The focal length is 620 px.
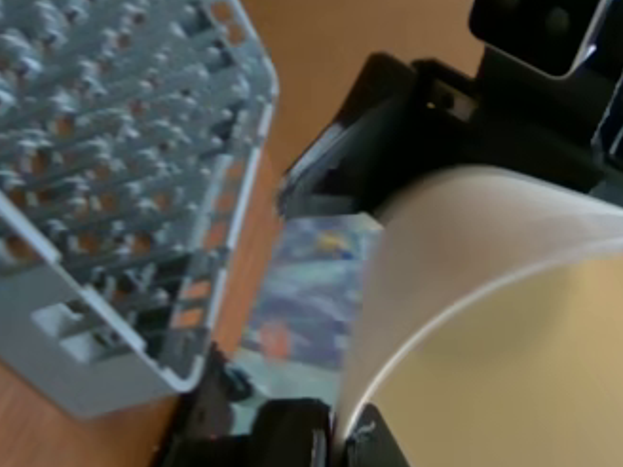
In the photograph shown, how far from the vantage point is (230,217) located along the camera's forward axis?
2.070 feet

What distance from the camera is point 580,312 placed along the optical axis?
0.412 ft

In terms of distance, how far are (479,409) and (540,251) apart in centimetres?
6.3

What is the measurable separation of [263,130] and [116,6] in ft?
0.672

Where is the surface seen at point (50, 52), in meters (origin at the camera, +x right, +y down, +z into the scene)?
(-0.230, -0.160, 0.545)

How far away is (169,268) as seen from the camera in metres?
0.589

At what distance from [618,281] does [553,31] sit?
4.40 inches

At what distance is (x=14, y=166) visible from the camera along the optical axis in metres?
0.493

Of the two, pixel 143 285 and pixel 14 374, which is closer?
pixel 14 374

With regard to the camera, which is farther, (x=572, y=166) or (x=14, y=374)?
(x=14, y=374)

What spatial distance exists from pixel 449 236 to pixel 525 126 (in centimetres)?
13.9

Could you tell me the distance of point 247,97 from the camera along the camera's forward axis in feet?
2.606

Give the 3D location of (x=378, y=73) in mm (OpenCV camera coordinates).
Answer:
(25, -60, 228)

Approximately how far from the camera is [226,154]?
2.311 ft

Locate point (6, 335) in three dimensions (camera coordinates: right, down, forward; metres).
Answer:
(-0.211, 0.070, 0.438)

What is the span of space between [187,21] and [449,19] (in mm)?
344

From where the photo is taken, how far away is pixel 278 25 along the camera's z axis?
86.1cm

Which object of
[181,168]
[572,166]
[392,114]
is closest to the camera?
[572,166]

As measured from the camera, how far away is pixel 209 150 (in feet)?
2.282

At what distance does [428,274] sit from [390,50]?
811 mm

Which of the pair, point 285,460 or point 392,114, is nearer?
point 285,460

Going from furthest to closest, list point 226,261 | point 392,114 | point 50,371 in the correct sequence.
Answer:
point 226,261
point 50,371
point 392,114

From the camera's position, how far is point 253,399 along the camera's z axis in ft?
2.413
